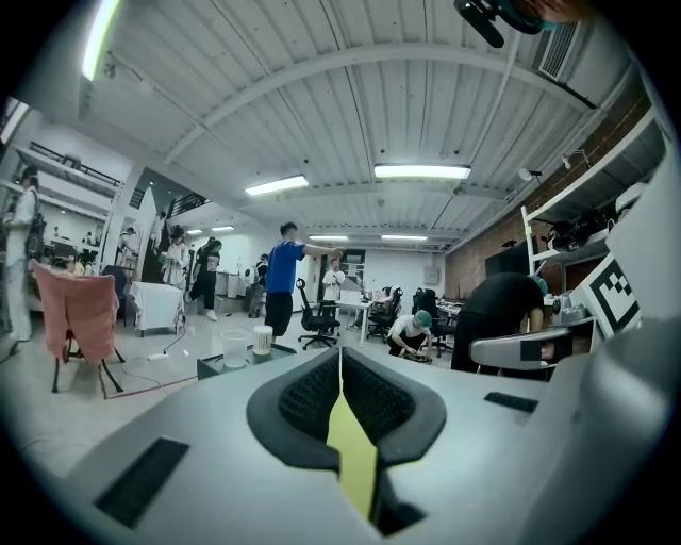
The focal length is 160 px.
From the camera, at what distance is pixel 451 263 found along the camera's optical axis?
500.5cm

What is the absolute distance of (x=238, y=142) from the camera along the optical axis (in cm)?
187.6

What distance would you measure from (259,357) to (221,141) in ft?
9.47

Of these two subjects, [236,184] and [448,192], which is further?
[236,184]

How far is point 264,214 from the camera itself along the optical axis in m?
4.62

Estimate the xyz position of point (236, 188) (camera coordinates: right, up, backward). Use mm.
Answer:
(-2394, 1917, -3190)

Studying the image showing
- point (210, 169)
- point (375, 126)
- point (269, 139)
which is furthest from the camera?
point (210, 169)

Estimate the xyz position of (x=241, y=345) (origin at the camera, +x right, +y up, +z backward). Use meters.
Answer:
(-0.253, -0.193, -0.359)

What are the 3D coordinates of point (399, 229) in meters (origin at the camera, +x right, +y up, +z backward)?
(1.877, 1.282, -4.767)

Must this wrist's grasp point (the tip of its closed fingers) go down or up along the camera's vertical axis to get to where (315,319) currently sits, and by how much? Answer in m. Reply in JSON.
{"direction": "down", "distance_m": 0.750}

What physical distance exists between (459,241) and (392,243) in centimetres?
224.9

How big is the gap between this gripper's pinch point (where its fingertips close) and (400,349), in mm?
2657

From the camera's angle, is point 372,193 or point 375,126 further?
point 372,193

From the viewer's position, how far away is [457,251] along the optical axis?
188.40 inches

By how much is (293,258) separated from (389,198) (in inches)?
110.03

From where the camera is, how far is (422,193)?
263.2cm

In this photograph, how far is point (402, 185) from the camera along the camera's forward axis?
2.69 metres

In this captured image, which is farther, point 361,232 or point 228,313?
point 361,232

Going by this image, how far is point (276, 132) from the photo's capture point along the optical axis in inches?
70.29

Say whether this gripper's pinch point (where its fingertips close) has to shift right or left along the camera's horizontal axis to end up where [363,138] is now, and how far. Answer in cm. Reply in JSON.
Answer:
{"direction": "right", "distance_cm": 32.9}

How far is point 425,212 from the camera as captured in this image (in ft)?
11.96

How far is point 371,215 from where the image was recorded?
4257 mm

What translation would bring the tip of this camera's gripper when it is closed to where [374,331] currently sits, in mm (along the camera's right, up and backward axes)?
(820, -1394, -3544)

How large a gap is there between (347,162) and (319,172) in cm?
58.5

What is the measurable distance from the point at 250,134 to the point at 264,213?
2.94 meters

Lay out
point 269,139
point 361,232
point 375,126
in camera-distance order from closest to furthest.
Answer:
point 375,126, point 269,139, point 361,232

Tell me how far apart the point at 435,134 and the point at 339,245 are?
178.63 inches
